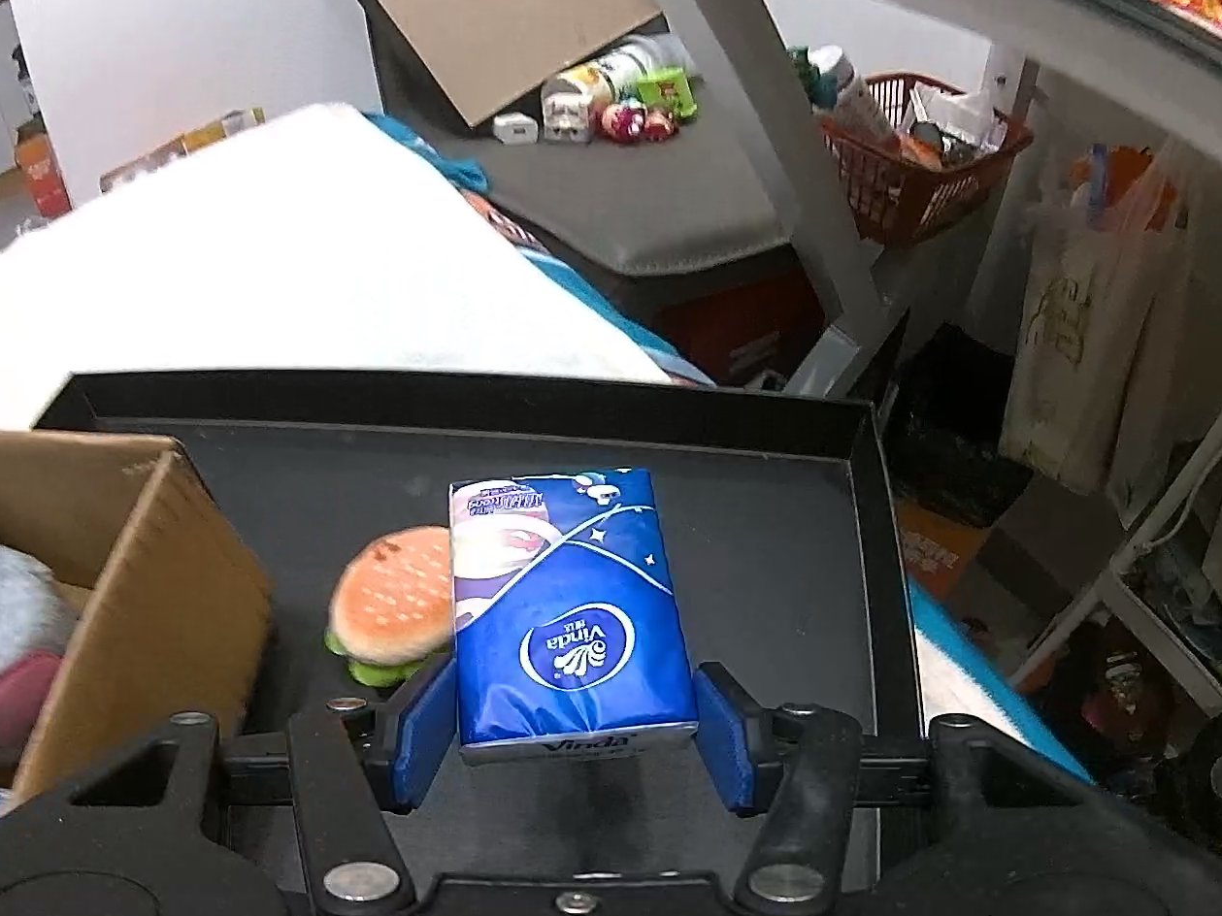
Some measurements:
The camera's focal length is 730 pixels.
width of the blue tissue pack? around 0.045 m
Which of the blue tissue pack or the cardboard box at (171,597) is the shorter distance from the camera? the blue tissue pack
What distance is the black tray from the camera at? around 0.296 m
